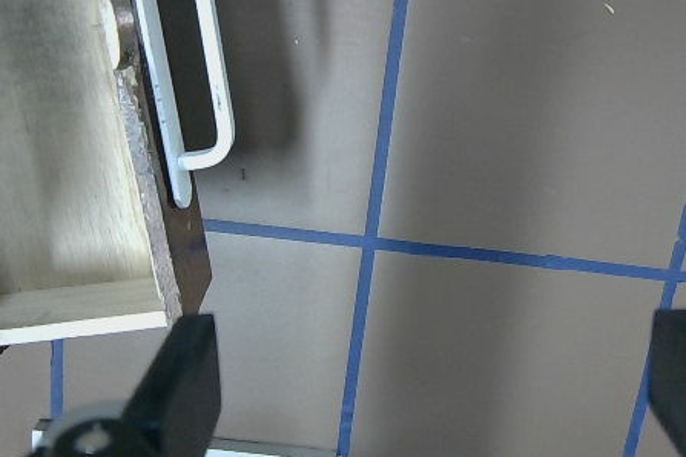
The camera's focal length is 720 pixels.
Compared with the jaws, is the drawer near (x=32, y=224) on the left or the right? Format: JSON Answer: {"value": "left"}
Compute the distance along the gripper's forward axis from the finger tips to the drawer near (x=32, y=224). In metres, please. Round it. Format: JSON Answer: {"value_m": 0.25}
